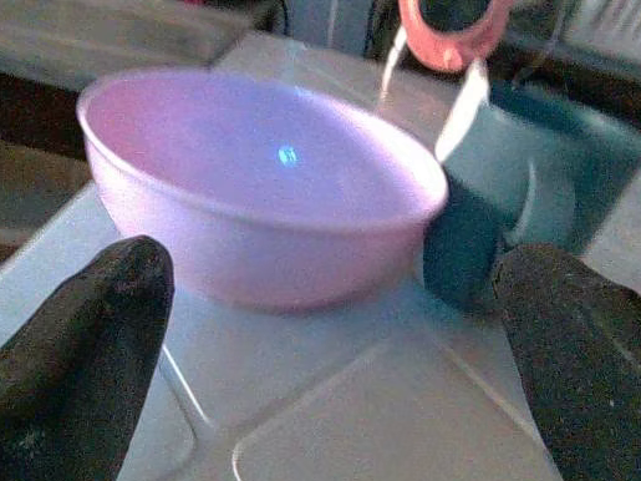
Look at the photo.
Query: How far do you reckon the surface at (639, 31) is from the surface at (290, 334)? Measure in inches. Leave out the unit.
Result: 29
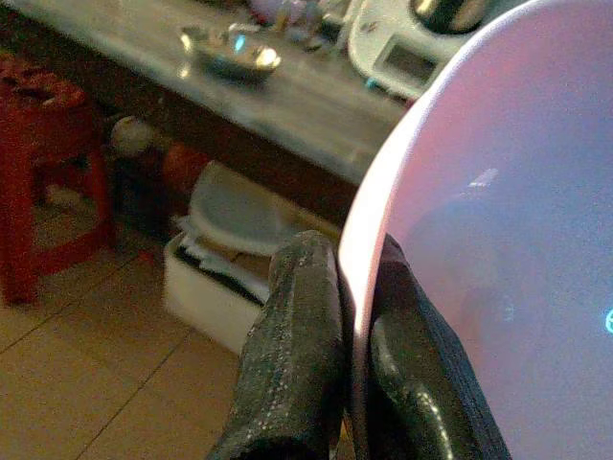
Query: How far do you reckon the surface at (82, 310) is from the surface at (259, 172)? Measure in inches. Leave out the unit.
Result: 27
